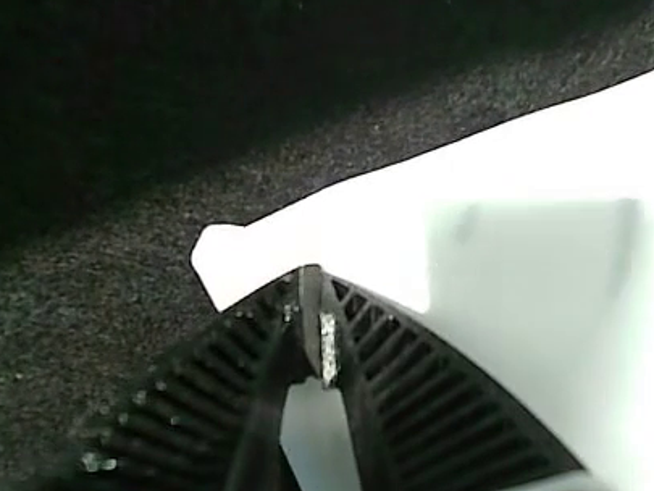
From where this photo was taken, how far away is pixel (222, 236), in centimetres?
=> Pixel (222, 236) sits about 14.3cm away.
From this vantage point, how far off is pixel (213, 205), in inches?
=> I'd say 5.6in.
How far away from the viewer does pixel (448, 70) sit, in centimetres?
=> That's 13.2cm.
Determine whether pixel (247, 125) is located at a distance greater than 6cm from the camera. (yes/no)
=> Yes
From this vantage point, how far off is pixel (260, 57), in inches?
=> Pixel (260, 57) sits about 5.2in away.
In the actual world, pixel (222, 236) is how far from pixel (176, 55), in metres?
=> Somewhere around 0.035m.
